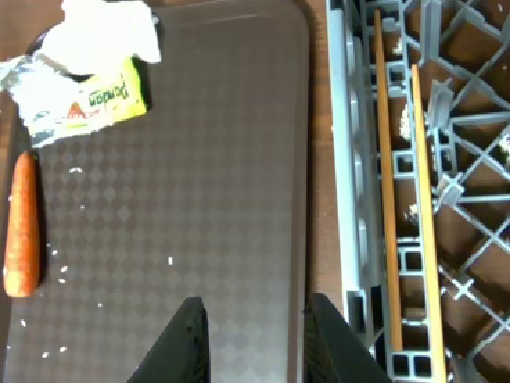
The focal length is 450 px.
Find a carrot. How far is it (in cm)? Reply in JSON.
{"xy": [24, 243], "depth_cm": 40.3}
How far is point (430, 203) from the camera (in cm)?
29.8
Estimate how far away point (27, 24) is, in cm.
48.4
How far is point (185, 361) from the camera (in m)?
0.068
